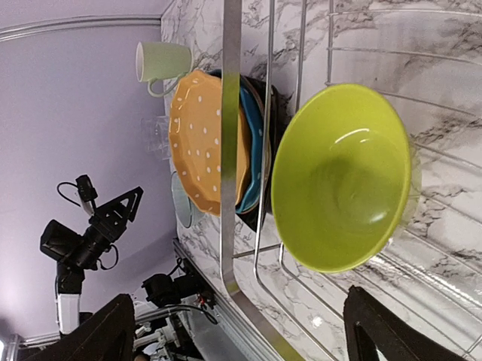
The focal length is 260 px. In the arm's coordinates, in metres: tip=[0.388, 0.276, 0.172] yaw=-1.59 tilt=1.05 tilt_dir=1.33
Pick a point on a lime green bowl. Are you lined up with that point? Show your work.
Lime green bowl: at (342, 172)
Going straight down, the gripper lands at: (412, 214)
Gap right in the image ≈ -0.051 m
Gap up in the image ≈ 0.028 m
Image right, in the arm's axes = (cos(yaw), sin(yaw)) = (cos(-1.59), sin(-1.59)) = (-0.019, -1.000)
Image up, in the arm's axes = (-sin(yaw), cos(yaw)) = (1.000, -0.019)
Move = gap right · image right + gap up · image up = -0.051 · (-0.019, -1.000) + 0.028 · (1.000, -0.019) = (0.029, 0.050) m
Goal = tip + move = (0.388, 0.276) + (0.029, 0.050) = (0.417, 0.326) m
Length of the move = √(0.029² + 0.050²) = 0.058 m
Lined up (within 0.02 m)? 0.058 ≥ 0.02, so no
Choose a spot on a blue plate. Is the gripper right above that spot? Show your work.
Blue plate: at (253, 114)
Going straight down, the gripper lands at: (412, 214)
Gap right in the image ≈ -0.160 m
Gap up in the image ≈ 0.068 m
Image right, in the arm's axes = (cos(yaw), sin(yaw)) = (cos(-1.59), sin(-1.59)) = (-0.019, -1.000)
Image up, in the arm's axes = (-sin(yaw), cos(yaw)) = (1.000, -0.019)
Move = gap right · image right + gap up · image up = -0.160 · (-0.019, -1.000) + 0.068 · (1.000, -0.019) = (0.071, 0.159) m
Goal = tip + move = (0.388, 0.276) + (0.071, 0.159) = (0.459, 0.435) m
Length of the move = √(0.071² + 0.159²) = 0.174 m
Lined up (within 0.02 m)? 0.174 ≥ 0.02, so no
